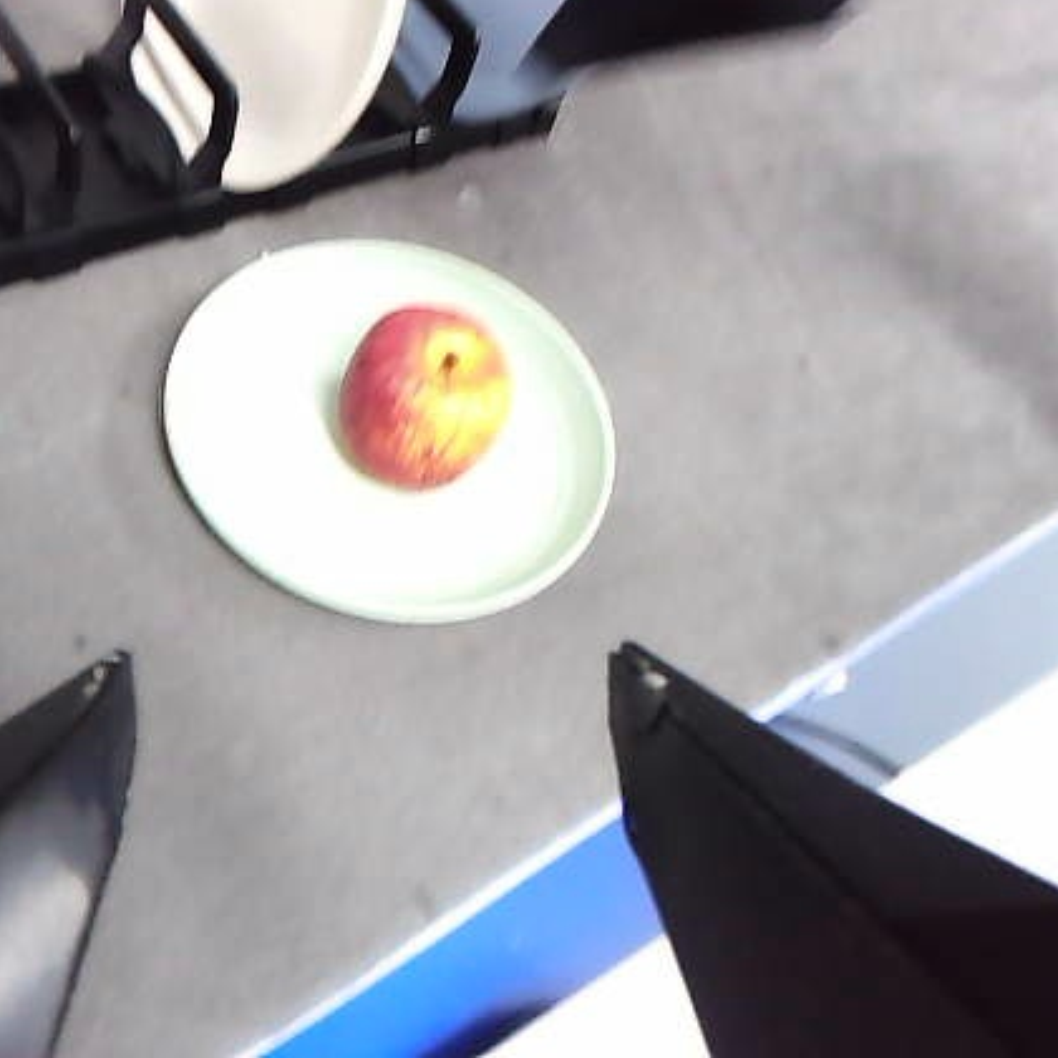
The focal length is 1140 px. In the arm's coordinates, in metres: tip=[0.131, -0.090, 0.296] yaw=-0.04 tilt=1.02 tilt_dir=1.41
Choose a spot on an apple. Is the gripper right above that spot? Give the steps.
Apple: pixel (424, 391)
Spot straight below the gripper: below the picture
Gap right in the picture ≈ 0.063 m
Gap up in the picture ≈ 0.241 m
Picture right, in the arm's axes = (cos(yaw), sin(yaw)) = (cos(-0.04), sin(-0.04)) = (0.999, -0.040)
Picture up, in the arm's axes = (-sin(yaw), cos(yaw)) = (0.040, 0.999)
Move = gap right × picture right + gap up × picture up = 0.063 × (0.999, -0.040) + 0.241 × (0.040, 0.999) = (0.073, 0.238) m
New position = tip + move = (0.131, -0.090) + (0.073, 0.238) = (0.204, 0.148) m
Distance to move = √(0.073² + 0.238²) = 0.249 m
Lined up (within 0.02 m)? 0.249 ≥ 0.02, so no
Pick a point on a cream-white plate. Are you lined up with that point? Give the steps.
Cream-white plate: pixel (459, 552)
Spot straight below the gripper: below the picture
Gap right in the picture ≈ 0.091 m
Gap up in the picture ≈ 0.205 m
Picture right, in the arm's axes = (cos(yaw), sin(yaw)) = (cos(-0.04), sin(-0.04)) = (0.999, -0.040)
Picture up, in the arm's axes = (-sin(yaw), cos(yaw)) = (0.040, 0.999)
Move = gap right × picture right + gap up × picture up = 0.091 × (0.999, -0.040) + 0.205 × (0.040, 0.999) = (0.099, 0.201) m
New position = tip + move = (0.131, -0.090) + (0.099, 0.201) = (0.230, 0.111) m
Distance to move = √(0.099² + 0.201²) = 0.224 m
Lined up (within 0.02 m)? 0.224 ≥ 0.02, so no
